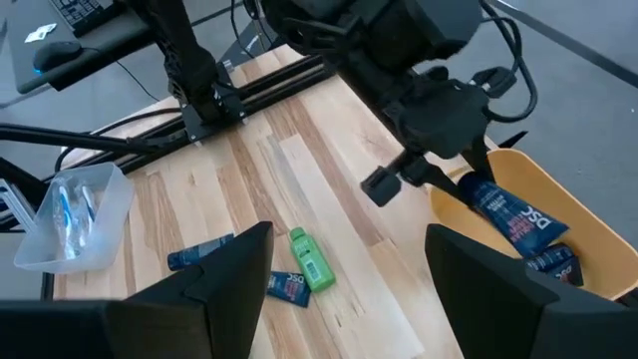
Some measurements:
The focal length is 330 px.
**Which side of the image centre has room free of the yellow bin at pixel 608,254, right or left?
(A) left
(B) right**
(A) left

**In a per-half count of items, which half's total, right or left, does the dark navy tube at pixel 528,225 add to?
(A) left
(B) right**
(B) right

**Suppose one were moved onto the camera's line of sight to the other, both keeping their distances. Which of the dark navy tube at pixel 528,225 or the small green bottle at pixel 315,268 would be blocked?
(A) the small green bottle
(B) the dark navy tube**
(A) the small green bottle

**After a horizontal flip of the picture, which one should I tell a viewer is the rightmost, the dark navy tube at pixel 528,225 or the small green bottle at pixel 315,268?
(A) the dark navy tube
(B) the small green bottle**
(B) the small green bottle

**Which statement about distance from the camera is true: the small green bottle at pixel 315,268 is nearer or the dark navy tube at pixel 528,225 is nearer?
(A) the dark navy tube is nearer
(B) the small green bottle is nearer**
(A) the dark navy tube is nearer

